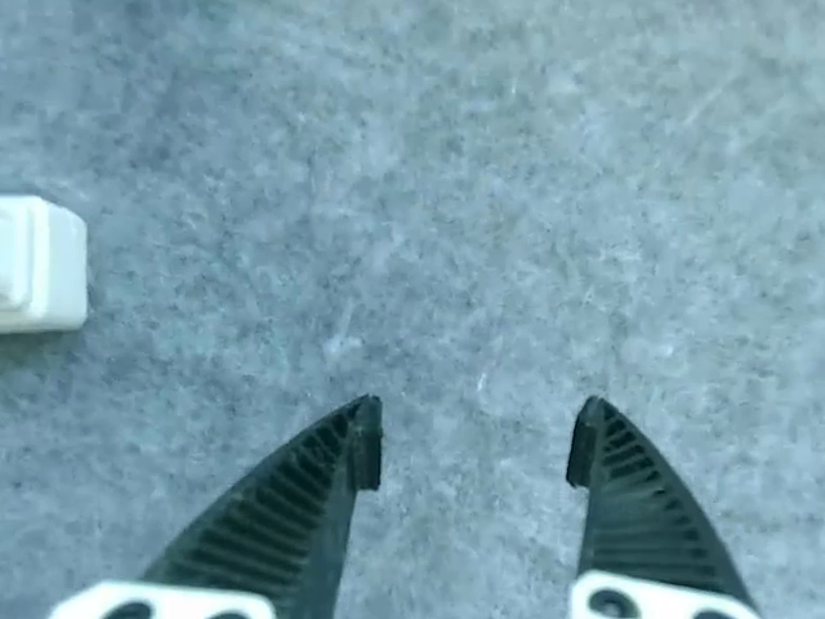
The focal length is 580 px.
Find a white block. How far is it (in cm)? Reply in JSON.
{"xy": [39, 265], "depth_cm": 13.3}
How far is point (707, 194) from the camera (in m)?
0.151
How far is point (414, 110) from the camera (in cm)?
15.3
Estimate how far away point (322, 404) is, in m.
0.146
